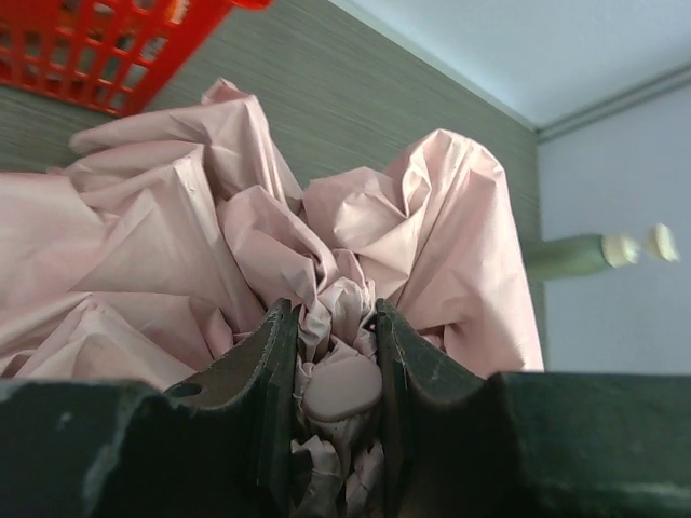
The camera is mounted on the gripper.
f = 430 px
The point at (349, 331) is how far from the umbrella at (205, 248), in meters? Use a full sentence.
The distance from the umbrella at (205, 248) to the point at (349, 331) is 0.072 m.
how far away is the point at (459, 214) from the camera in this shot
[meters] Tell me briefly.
The point at (459, 214) sits 0.177 m from the camera.
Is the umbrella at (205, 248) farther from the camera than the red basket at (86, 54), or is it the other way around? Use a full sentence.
Depth comparison of the umbrella at (205, 248) and the red basket at (86, 54): the farther is the red basket.
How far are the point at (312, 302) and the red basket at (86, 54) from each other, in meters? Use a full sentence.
The vector from the point at (312, 302) to the red basket at (86, 54) has a length of 0.269 m.
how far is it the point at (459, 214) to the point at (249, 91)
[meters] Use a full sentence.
The segment joining the point at (459, 214) and the point at (249, 91) has a length of 0.358 m.
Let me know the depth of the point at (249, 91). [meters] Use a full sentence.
In camera coordinates, the point at (249, 91) has a depth of 0.456 m.
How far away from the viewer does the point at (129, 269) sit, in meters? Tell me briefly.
The point at (129, 269) sits 0.170 m from the camera.
